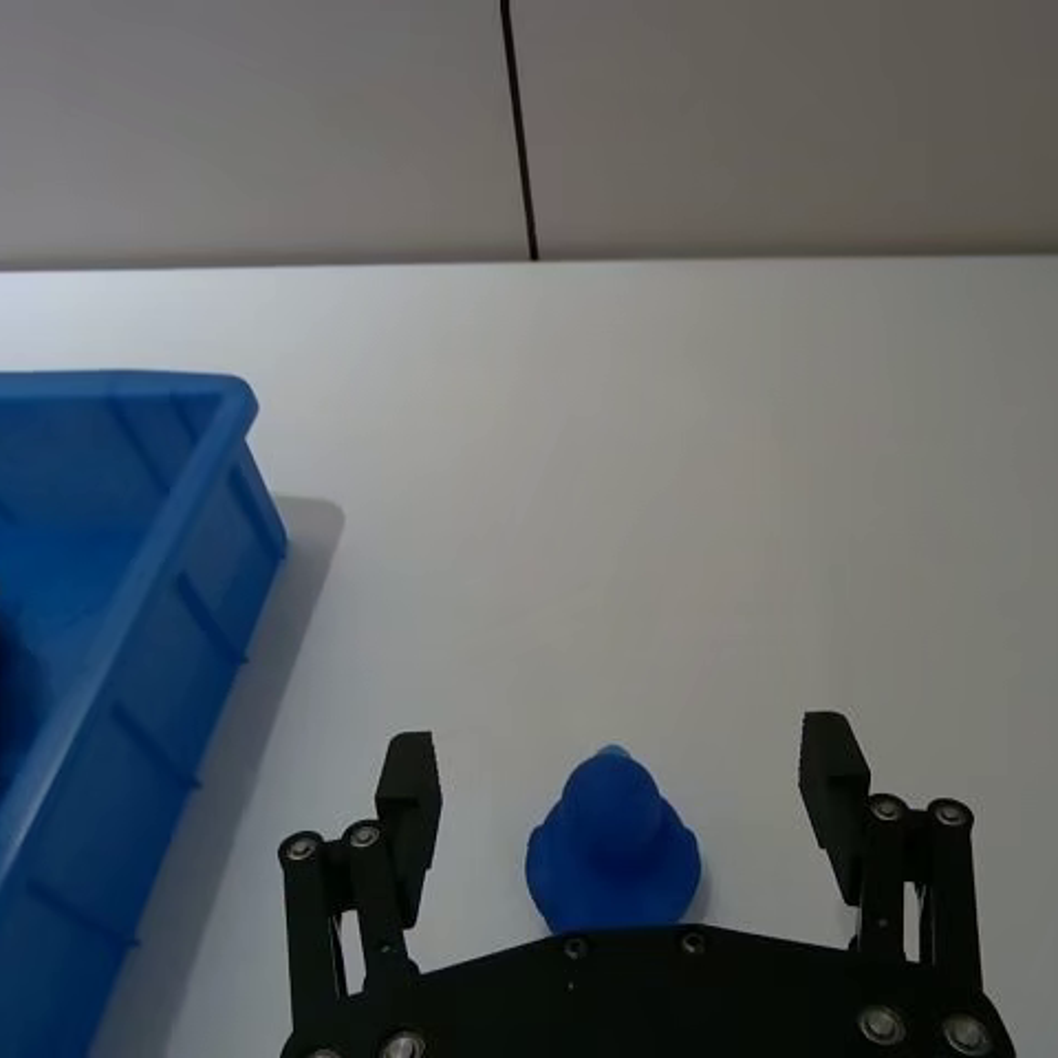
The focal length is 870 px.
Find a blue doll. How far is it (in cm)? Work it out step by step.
Pixel: (611, 838)
Endpoints: (527, 844), (691, 830)
Size in pixels = √((691 − 527)² + (844 − 830)²) = 165 px
True size ≈ 4.5 cm
Distance = focal length × true size ÷ size in pixels = 870 × 4.5 ÷ 165 = 23.7 cm
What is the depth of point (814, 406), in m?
0.379
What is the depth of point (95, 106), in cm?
42.1
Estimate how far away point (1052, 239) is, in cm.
44.2
